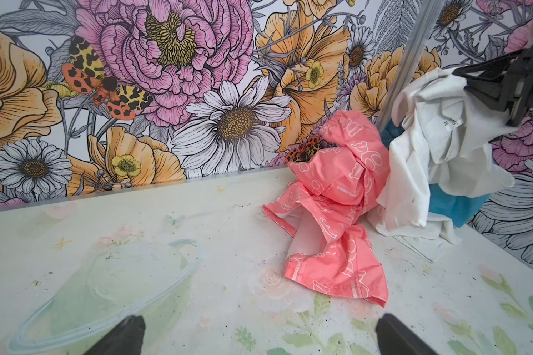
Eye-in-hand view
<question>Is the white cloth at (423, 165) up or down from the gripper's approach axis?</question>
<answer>Down.</answer>
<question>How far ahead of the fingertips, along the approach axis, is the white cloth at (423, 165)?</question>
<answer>32.2 centimetres.</answer>
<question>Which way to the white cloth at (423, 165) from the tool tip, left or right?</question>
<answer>Right.</answer>
